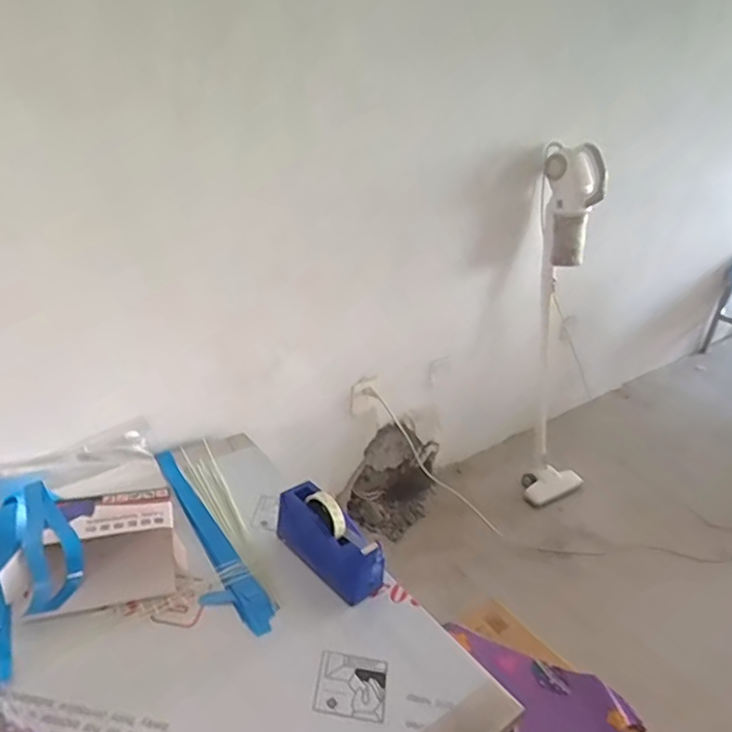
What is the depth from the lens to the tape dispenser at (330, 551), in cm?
96.8
